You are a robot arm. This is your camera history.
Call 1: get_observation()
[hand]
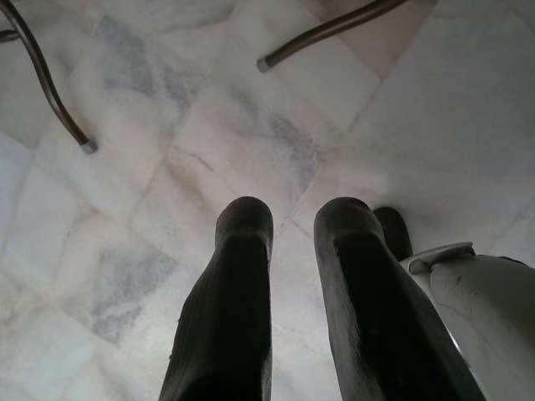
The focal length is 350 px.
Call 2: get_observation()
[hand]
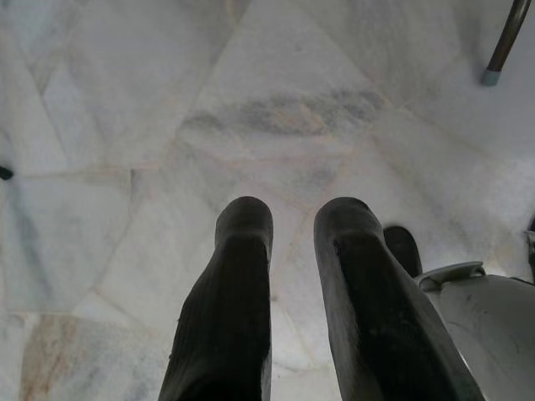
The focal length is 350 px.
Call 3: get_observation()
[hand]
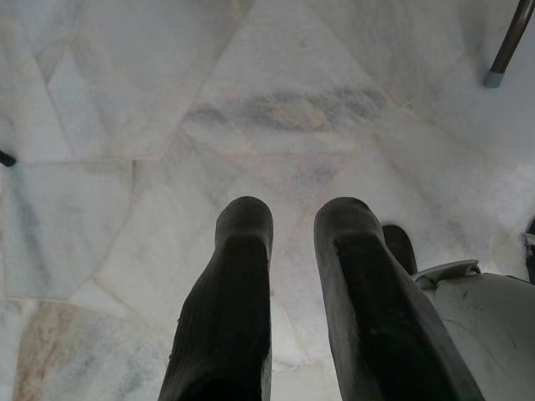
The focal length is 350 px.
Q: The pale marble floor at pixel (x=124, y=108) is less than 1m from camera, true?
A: Yep.
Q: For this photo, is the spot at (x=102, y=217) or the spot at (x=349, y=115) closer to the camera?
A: The spot at (x=349, y=115).
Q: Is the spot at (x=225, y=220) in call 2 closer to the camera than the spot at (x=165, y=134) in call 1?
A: Yep.
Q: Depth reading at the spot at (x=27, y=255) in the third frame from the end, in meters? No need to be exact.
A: 0.71m.
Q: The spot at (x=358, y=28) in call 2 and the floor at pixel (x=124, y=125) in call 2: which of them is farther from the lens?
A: The floor at pixel (x=124, y=125) in call 2.
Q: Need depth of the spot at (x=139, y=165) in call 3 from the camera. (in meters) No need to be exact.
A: 0.65m.
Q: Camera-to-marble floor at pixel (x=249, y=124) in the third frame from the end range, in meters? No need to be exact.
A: 0.61m.
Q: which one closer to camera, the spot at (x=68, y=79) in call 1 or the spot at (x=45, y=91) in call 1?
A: The spot at (x=45, y=91) in call 1.
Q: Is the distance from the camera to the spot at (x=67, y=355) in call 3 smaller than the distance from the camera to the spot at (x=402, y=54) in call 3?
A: Nope.
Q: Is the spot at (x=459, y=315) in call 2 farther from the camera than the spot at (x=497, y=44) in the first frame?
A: Nope.
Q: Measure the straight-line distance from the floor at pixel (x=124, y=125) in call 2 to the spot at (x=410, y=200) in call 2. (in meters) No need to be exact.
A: 0.53m.
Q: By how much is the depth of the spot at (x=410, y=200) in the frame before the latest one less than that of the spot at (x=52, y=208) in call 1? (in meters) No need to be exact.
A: 0.13m.
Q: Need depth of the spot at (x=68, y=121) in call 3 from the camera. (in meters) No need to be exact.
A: 0.68m.
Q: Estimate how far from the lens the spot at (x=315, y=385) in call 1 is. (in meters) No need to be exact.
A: 0.62m.
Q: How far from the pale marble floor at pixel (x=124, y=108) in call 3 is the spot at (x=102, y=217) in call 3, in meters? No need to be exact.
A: 0.21m.
